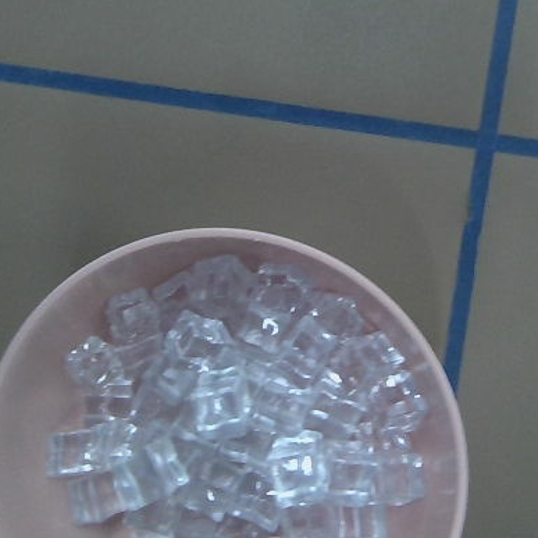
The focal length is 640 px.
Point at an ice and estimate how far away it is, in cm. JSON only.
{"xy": [132, 312], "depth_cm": 31.1}
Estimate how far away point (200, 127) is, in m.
0.356
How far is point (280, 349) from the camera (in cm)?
30.0
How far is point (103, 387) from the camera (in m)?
0.312
